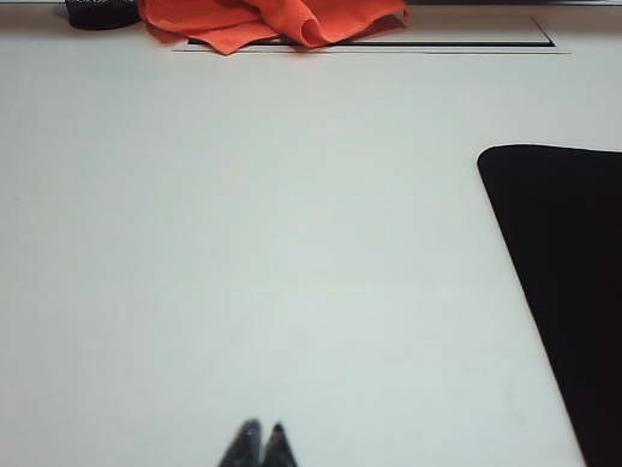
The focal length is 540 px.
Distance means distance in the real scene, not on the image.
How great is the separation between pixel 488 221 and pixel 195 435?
20.7cm

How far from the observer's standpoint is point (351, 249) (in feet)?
1.021

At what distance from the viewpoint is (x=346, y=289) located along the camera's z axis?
28.6cm

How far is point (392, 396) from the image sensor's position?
0.236 metres

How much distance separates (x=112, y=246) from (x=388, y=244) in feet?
0.523

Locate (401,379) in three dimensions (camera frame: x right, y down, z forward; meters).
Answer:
(0.040, 0.065, 0.243)

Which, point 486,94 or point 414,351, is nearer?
point 414,351

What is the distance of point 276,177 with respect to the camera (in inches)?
14.60

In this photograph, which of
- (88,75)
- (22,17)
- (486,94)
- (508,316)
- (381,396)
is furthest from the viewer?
(22,17)

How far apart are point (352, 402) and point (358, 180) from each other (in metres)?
0.170

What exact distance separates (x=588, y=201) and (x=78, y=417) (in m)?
0.307

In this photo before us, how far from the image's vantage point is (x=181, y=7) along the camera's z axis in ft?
2.030

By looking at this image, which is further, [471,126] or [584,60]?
[584,60]

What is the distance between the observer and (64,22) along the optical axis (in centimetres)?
62.3

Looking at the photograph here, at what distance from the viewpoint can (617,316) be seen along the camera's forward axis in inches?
10.44

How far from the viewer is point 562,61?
515 millimetres

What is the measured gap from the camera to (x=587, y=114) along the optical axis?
433 mm

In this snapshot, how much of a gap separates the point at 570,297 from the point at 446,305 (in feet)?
0.207

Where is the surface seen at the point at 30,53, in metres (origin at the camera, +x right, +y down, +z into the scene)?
(-0.281, -0.181, 0.551)

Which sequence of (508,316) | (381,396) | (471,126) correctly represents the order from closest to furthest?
(381,396), (508,316), (471,126)

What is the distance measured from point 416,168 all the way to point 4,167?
11.30 inches

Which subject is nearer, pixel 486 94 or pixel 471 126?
pixel 471 126

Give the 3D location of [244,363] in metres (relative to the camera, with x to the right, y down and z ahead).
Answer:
(-0.031, 0.060, 0.252)
